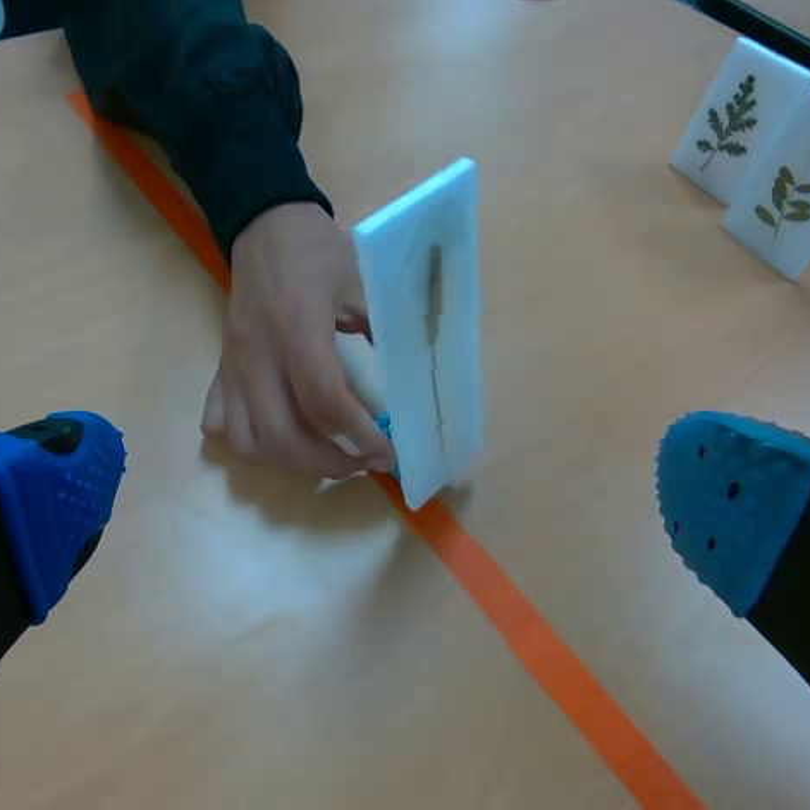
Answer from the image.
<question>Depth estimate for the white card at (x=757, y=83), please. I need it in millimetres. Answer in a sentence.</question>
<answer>It's about 424 millimetres away.</answer>
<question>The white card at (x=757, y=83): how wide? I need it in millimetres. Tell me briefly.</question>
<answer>Maybe 49 millimetres.</answer>
